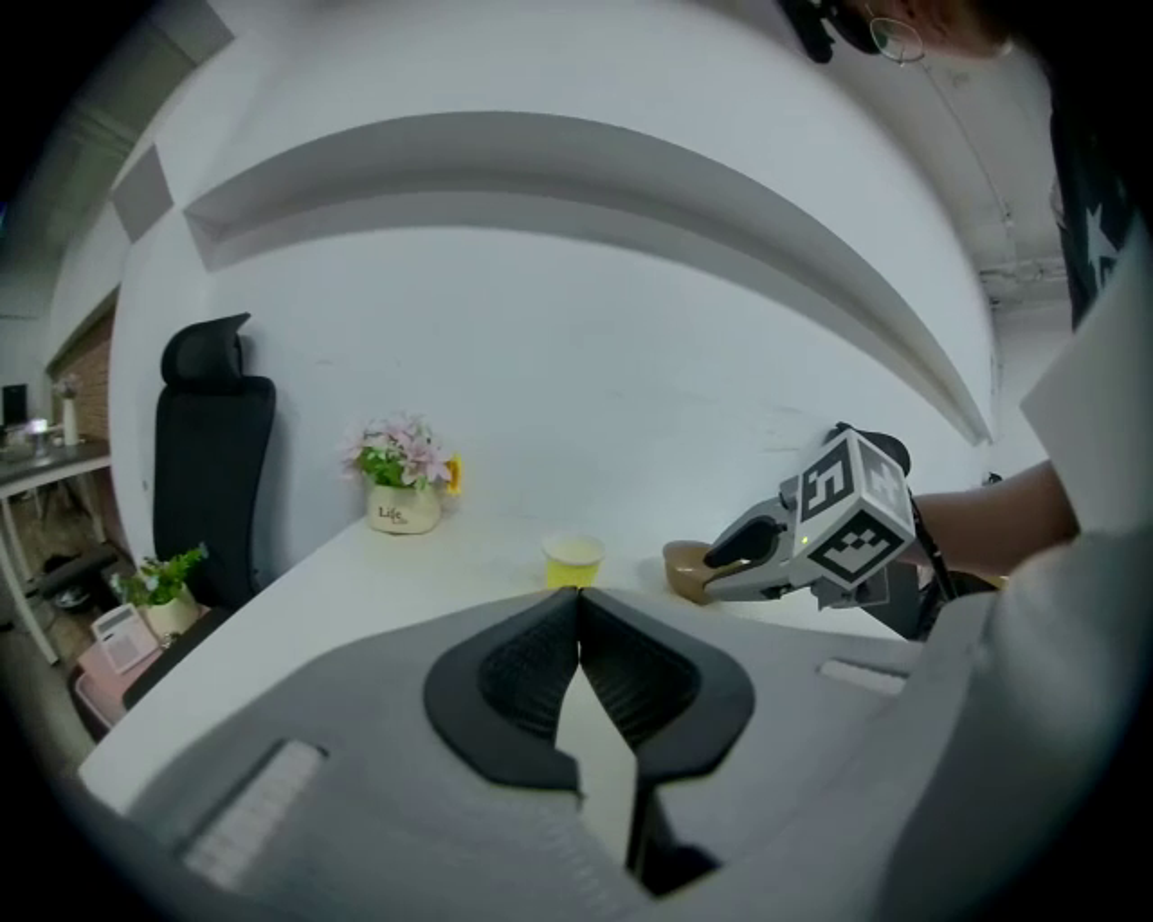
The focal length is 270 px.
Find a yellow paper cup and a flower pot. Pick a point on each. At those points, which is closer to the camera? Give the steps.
Yellow paper cup: at (573, 559), depth ≈ 29.0 cm
Flower pot: at (399, 510), depth ≈ 38.9 cm
Depths: 29.0 < 38.9
Closer to the camera: yellow paper cup
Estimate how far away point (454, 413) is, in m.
0.493
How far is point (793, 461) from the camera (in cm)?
62.8
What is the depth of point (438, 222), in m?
0.413
